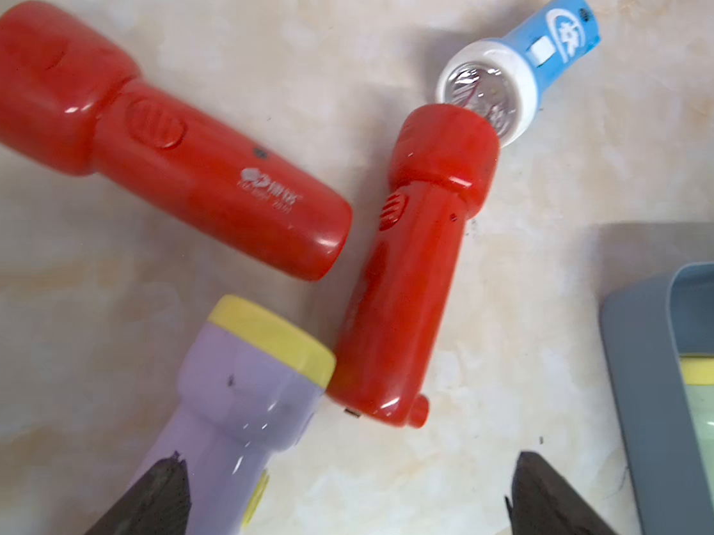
How would the gripper need to translate, in its own coordinates, for its tips to touch the red flashlight located at column 63, row 100?
[A] left 8 centimetres / up 7 centimetres / forward 7 centimetres
[B] right 8 centimetres / up 7 centimetres / forward 7 centimetres
[C] left 8 centimetres / down 7 centimetres / forward 7 centimetres
[D] right 8 centimetres / down 7 centimetres / forward 7 centimetres
[A] left 8 centimetres / up 7 centimetres / forward 7 centimetres
